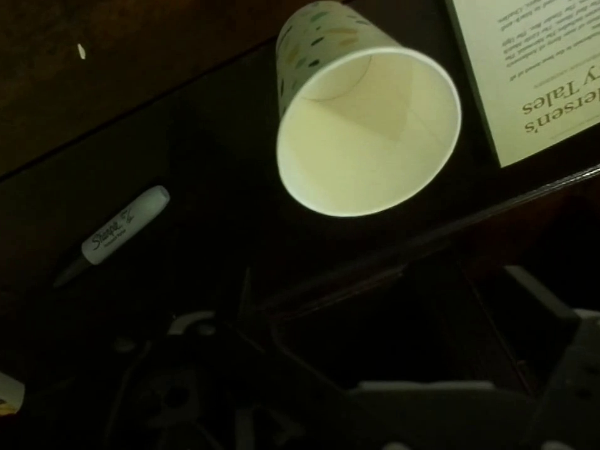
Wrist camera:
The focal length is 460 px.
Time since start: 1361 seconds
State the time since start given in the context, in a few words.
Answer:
1361 seconds
Between the point near (367, 155) and the spot at pixel (175, 185), which is further from where the shot was taken?
Answer:
the spot at pixel (175, 185)
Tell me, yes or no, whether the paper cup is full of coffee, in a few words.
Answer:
No, it looks empty.
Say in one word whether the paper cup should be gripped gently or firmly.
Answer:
Gently
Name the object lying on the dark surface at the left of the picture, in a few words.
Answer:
a Sharpie marker
